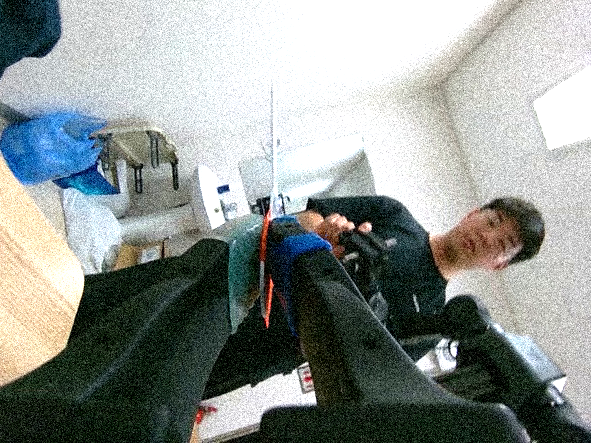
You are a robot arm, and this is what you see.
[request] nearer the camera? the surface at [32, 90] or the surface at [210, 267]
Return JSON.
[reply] {"result": "surface at [210, 267]"}
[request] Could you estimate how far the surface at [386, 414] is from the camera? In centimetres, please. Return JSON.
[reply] {"result_cm": 4.2}
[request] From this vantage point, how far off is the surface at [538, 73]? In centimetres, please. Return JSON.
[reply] {"result_cm": 158.0}
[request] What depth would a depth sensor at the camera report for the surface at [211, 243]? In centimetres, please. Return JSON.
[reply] {"result_cm": 9.8}
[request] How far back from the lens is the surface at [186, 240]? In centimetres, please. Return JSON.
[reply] {"result_cm": 224.3}
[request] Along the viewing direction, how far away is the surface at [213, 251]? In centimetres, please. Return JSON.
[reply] {"result_cm": 9.4}
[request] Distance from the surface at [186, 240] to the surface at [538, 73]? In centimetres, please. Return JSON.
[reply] {"result_cm": 204.3}
